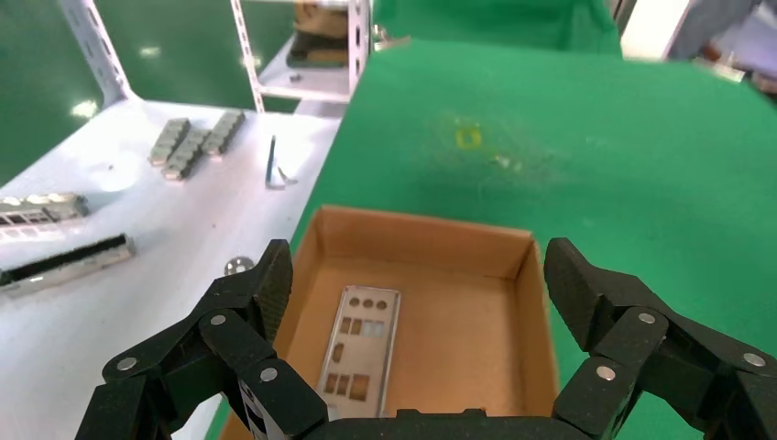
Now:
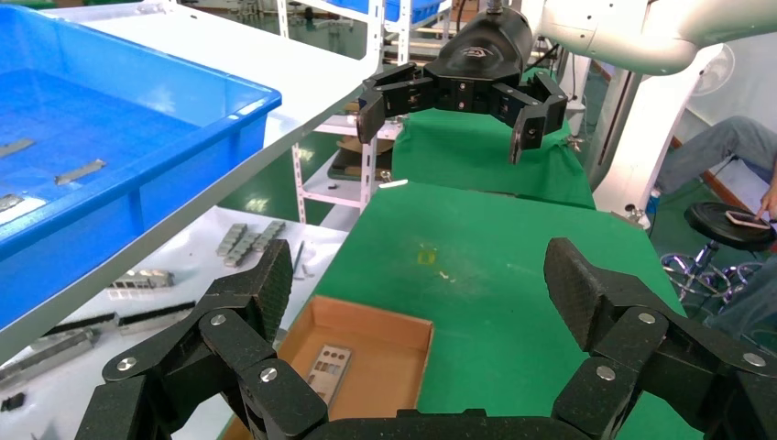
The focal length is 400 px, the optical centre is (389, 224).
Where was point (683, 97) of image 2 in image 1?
out of view
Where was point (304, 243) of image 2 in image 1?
[276, 138]
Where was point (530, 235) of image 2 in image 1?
[601, 97]
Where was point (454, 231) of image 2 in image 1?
[496, 99]
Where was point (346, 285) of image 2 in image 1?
[360, 188]
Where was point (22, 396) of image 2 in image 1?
out of view
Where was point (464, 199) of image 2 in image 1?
[496, 57]
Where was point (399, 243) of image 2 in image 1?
[424, 120]
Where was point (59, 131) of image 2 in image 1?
out of view
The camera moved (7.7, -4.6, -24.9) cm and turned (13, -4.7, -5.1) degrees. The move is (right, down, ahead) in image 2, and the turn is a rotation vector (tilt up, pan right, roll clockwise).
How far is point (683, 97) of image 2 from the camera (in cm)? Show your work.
In image 1: out of view, so can't triangulate
Estimated depth ≈ 155.6 cm
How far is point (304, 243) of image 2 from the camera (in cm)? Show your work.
In image 1: (276, 138)
Lens distortion: small
Without the rotation = (276, 138) rotated by (-13, 4.7, 5.1) degrees = (317, 223)
Disparity in y = 223 − 243 = -20 px
Pixels from centre = 223 − 224 = -1 px
Depth = (focal length × move down − pixels from centre × move ahead) / disparity = (400 × (-4.6) − (-1) × (-24.9)) / (-20) = (-1840 − 24.9) / (-20) = -1864.9 / (-20) = 93.2 cm
